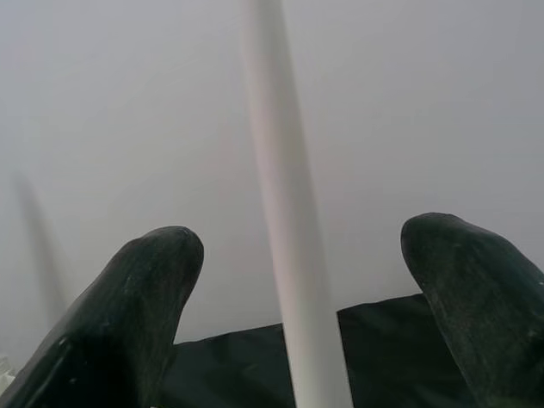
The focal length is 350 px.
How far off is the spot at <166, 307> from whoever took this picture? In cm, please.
7.7 centimetres
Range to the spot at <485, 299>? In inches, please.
2.6 inches
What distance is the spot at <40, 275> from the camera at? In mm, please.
566 millimetres
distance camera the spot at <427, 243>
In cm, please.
8.8 centimetres
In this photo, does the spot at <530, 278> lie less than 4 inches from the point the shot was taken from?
yes
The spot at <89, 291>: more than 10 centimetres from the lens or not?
no
